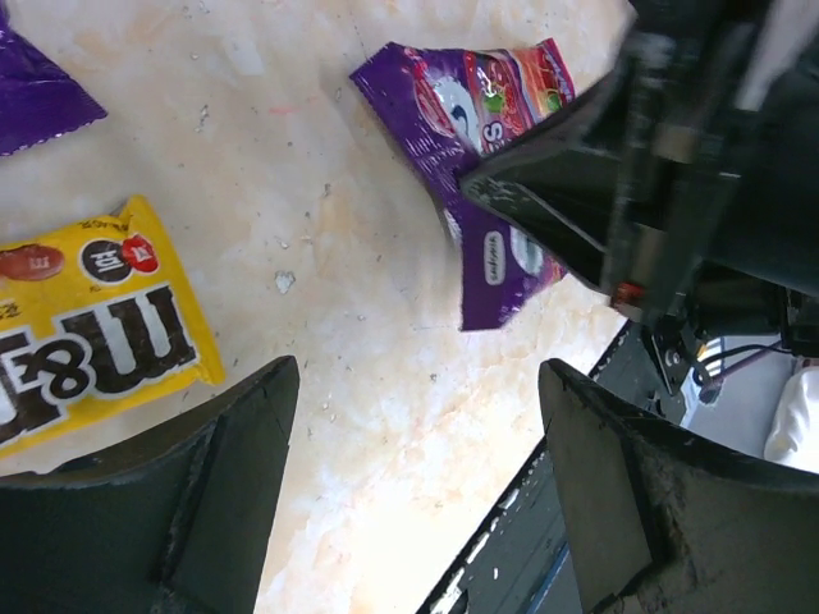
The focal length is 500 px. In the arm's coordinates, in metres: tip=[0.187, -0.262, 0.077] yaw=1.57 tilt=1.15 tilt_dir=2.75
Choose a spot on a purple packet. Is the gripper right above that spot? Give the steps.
Purple packet: pixel (44, 105)
Where the gripper would land: (312, 372)
Error right in the image ≈ -0.094 m
Error up in the image ≈ 0.071 m
Image right, in the arm's axes = (cos(yaw), sin(yaw)) = (cos(1.57), sin(1.57)) = (0.001, 1.000)
Image up, in the arm's axes = (-sin(yaw), cos(yaw)) = (-1.000, 0.001)
Move = error right · image right + error up · image up = -0.094 · (0.001, 1.000) + 0.071 · (-1.000, 0.001) = (-0.071, -0.094) m
Goal = tip + move = (0.187, -0.262) + (-0.071, -0.094) = (0.116, -0.356) m
Distance to move = √((-0.071)² + (-0.094)²) = 0.118 m
Lined up (within 0.02 m)? 0.118 ≥ 0.02, so no
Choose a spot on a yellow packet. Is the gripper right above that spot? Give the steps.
Yellow packet: pixel (106, 333)
Where the gripper would land: (312, 372)
Error right in the image ≈ -0.076 m
Error up in the image ≈ 0.010 m
Image right, in the arm's axes = (cos(yaw), sin(yaw)) = (cos(1.57), sin(1.57)) = (0.001, 1.000)
Image up, in the arm's axes = (-sin(yaw), cos(yaw)) = (-1.000, 0.001)
Move = error right · image right + error up · image up = -0.076 · (0.001, 1.000) + 0.010 · (-1.000, 0.001) = (-0.010, -0.076) m
Goal = tip + move = (0.187, -0.262) + (-0.010, -0.076) = (0.177, -0.338) m
Distance to move = √((-0.010)² + (-0.076)²) = 0.077 m
Lined up (within 0.02 m)? 0.077 ≥ 0.02, so no
